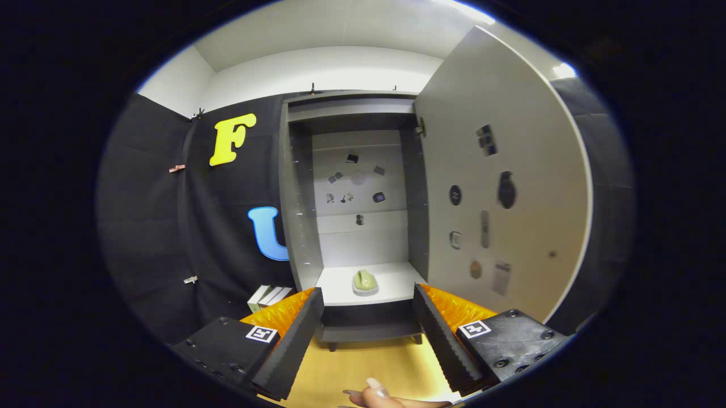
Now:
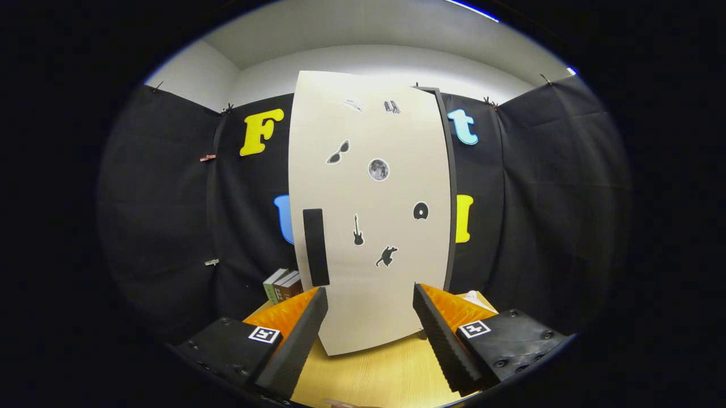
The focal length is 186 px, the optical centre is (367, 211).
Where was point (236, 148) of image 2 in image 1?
[206, 157]
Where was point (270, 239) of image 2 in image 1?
[247, 255]
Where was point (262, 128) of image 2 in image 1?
[233, 135]
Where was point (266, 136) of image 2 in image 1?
[238, 143]
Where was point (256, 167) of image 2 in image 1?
[227, 177]
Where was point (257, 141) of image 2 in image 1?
[227, 149]
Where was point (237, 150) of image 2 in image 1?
[207, 159]
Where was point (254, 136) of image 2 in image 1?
[224, 143]
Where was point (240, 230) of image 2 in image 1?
[215, 246]
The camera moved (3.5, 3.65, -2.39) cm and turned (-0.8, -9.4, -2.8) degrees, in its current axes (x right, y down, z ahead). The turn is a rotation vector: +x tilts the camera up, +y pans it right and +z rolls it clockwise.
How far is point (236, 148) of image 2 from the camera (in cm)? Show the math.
Match in image 1: (206, 157)
Lens distortion: too large to triangulate
Depth ≈ 78.6 cm
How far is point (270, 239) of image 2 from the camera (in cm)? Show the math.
Match in image 1: (247, 255)
Lens distortion: too large to triangulate
Depth ≈ 83.9 cm
